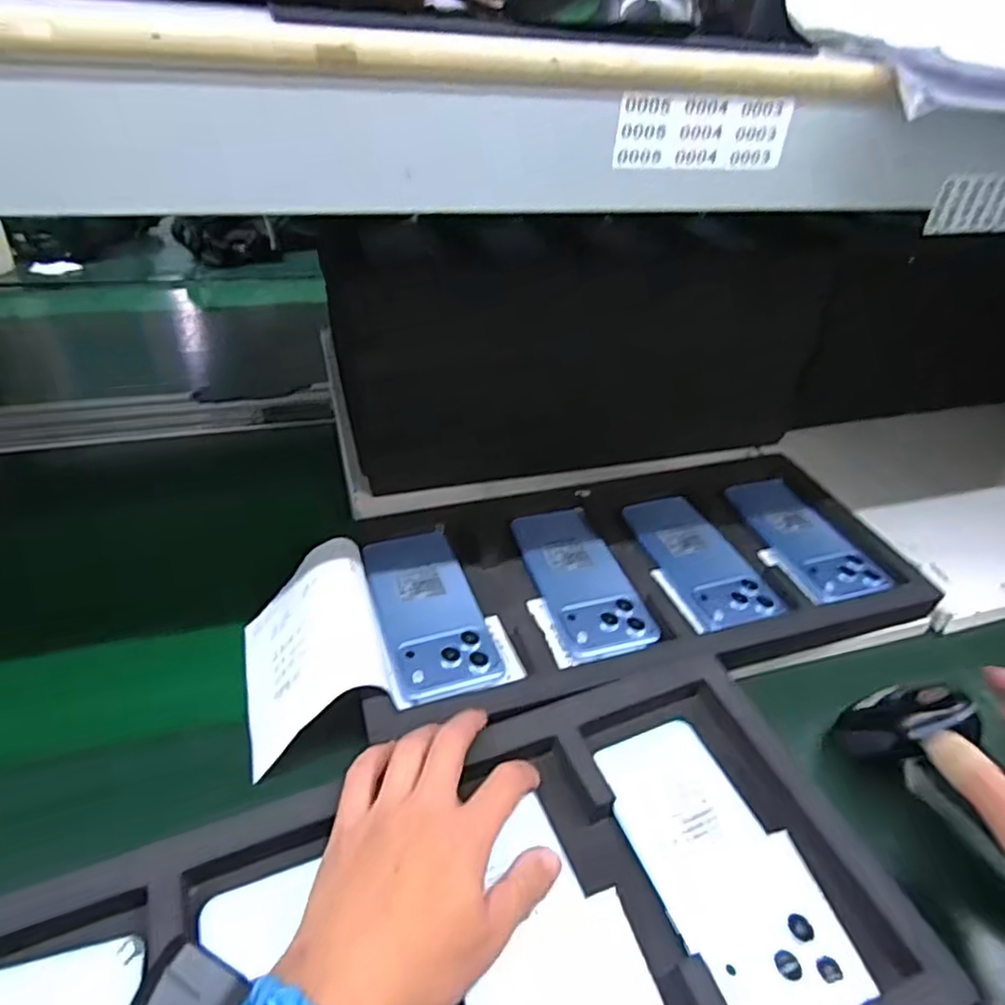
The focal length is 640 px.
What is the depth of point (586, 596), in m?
0.53
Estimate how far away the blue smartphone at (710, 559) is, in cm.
56.7
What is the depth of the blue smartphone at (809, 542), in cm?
59.5
